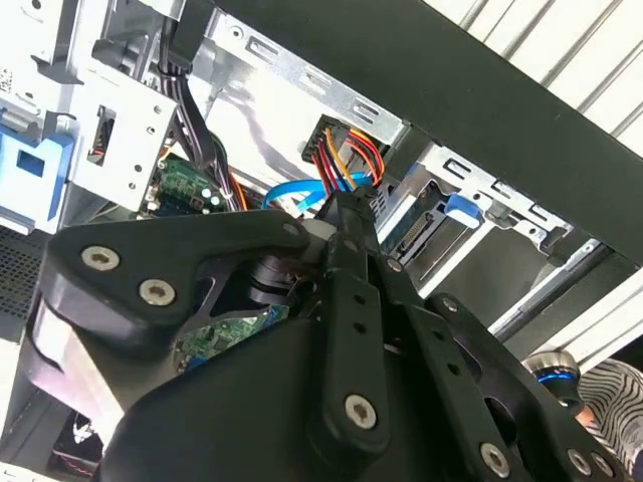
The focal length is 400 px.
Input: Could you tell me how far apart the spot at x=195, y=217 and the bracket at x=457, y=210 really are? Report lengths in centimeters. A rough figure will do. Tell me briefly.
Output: About 13 centimeters apart.
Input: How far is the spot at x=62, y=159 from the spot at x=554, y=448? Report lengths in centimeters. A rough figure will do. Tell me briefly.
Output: Close to 20 centimeters.
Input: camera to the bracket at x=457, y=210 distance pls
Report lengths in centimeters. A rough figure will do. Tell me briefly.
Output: Maybe 18 centimeters.
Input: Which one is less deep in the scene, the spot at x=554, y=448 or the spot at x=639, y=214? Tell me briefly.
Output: Pretty sure it's the spot at x=554, y=448.
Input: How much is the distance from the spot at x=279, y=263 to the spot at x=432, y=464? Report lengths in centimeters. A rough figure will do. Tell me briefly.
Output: About 6 centimeters, straight-line.
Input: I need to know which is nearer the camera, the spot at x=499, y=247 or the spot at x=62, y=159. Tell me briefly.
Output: The spot at x=62, y=159 is the nearer one.
